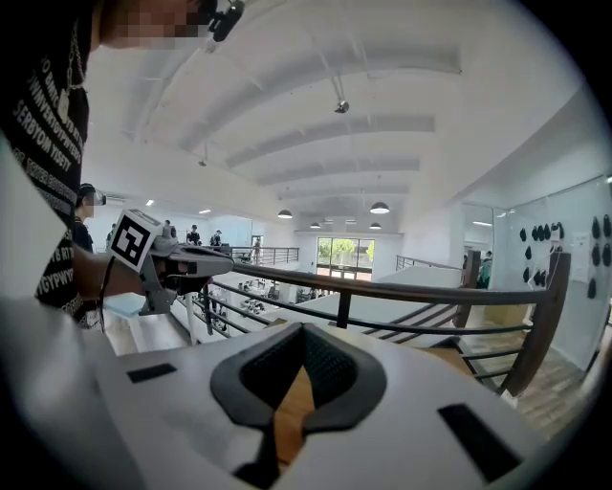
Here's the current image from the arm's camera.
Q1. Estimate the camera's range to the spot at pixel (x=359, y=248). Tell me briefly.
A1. Approximately 6.37 meters.

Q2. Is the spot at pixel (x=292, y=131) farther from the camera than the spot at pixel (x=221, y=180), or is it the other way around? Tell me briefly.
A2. The spot at pixel (x=221, y=180), I'd say.

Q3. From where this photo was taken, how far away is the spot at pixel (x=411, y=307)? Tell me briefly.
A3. 1.74 meters from the camera.

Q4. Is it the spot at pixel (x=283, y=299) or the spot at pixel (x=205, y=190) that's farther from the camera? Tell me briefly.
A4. The spot at pixel (x=283, y=299) is the farther one.

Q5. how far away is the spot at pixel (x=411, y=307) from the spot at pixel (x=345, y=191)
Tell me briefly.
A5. 4.33 meters or so.

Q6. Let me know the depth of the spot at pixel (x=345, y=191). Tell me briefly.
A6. Looks like 4.95 meters.

